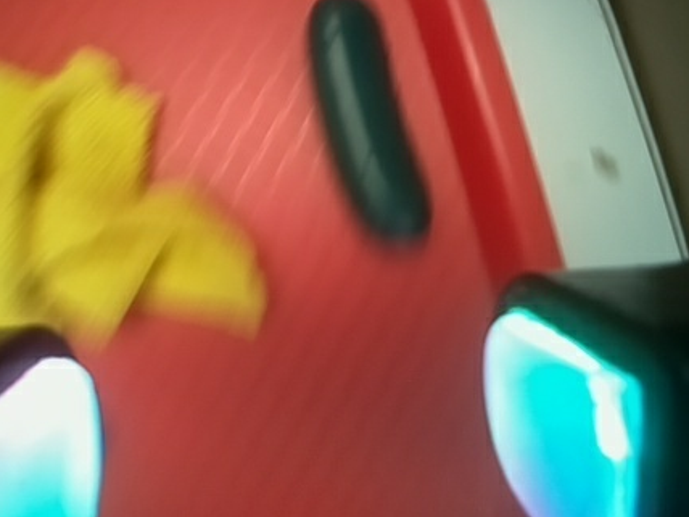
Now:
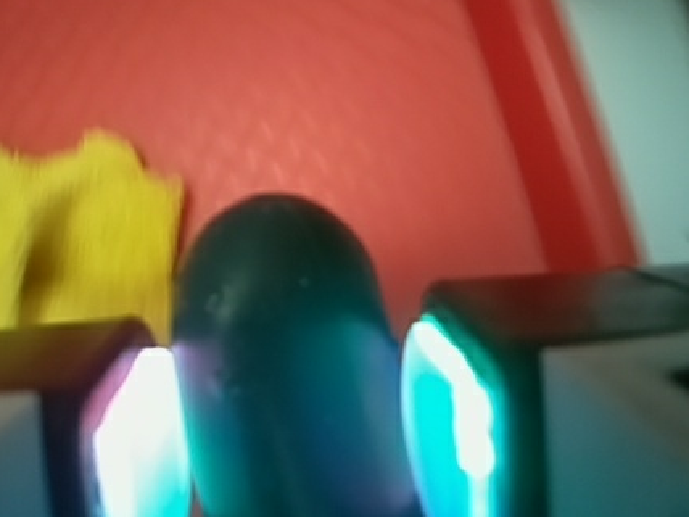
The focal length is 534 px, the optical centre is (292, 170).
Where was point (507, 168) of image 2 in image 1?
[426, 83]
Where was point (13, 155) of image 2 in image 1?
[12, 73]
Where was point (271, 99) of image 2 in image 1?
[228, 25]
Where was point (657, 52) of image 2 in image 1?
out of view
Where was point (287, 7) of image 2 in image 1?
out of view
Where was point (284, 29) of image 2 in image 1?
out of view
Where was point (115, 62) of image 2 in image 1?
out of view
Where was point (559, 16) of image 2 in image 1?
out of view
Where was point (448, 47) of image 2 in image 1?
out of view
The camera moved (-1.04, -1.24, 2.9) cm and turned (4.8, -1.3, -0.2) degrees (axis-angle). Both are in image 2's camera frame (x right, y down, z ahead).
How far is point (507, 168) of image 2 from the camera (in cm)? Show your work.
In image 1: (426, 83)
Lens distortion: small
Corrected for the turn = (426, 83) rotated by (-4.8, 1.3, 0.2) degrees = (438, 129)
Parallax in x = 438 - 507 = -69 px
Pixels from centre = 438 - 292 = 146 px
Depth = (focal length · move right - pixels from centre · move ahead) / parallax = (534 · (-1.04) - 146 · 2.9) / (-69) = (-555.36 - 423.4) / (-69) = -978.76 / (-69) = 14.2 cm
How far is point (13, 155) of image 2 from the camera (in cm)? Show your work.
In image 1: (12, 73)
Lens distortion: too large to triangulate
Estimated depth ≈ 13.6 cm
